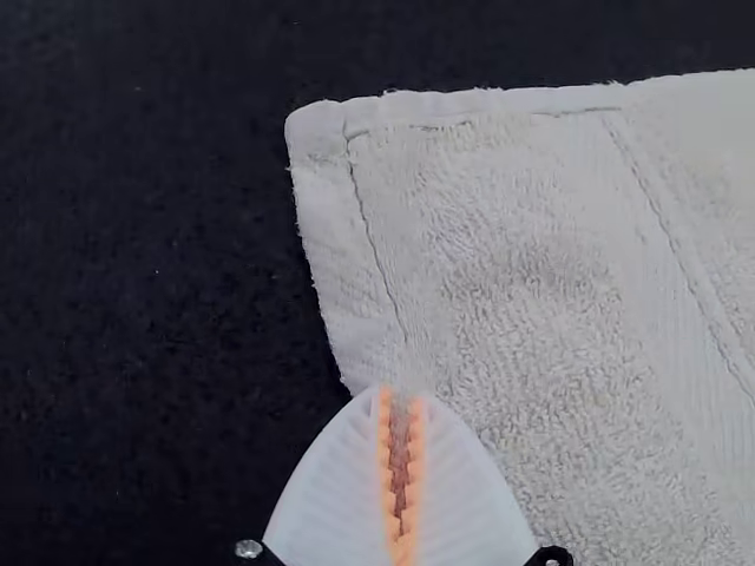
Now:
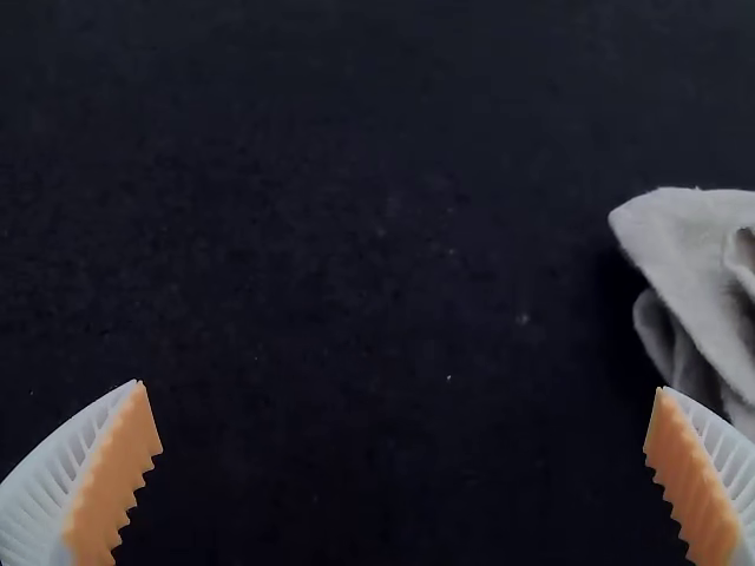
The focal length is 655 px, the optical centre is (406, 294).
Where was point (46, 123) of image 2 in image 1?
out of view
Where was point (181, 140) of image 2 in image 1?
out of view
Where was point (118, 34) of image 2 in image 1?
out of view
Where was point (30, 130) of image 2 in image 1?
out of view
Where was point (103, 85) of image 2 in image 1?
out of view
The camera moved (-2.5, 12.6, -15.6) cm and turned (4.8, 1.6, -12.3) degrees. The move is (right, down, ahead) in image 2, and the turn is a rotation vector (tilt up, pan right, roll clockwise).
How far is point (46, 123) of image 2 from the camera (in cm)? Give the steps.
Match in image 1: out of view, so can't triangulate
Depth by eye ~ 20.9 cm
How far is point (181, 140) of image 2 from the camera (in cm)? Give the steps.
Match in image 1: out of view, so can't triangulate
Depth by eye ~ 22.0 cm
